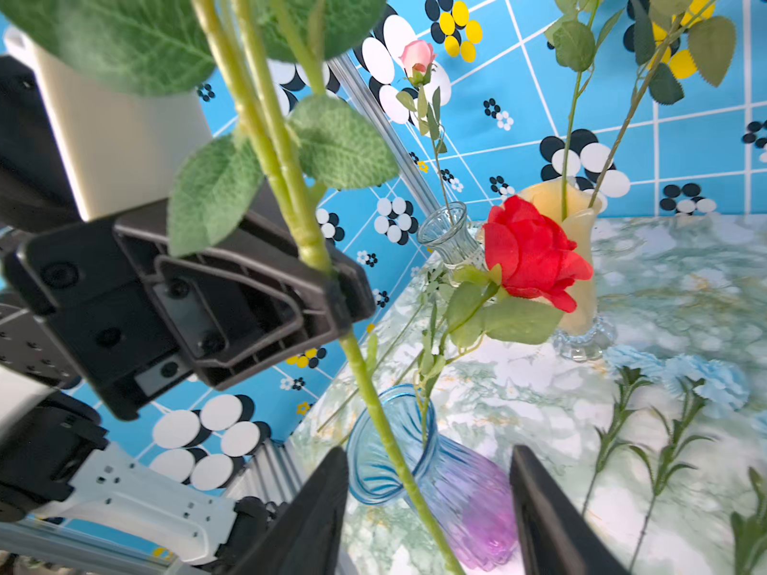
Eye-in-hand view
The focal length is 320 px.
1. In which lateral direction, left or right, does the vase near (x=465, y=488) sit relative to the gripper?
right
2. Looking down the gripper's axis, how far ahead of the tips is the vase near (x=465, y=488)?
13.7 centimetres
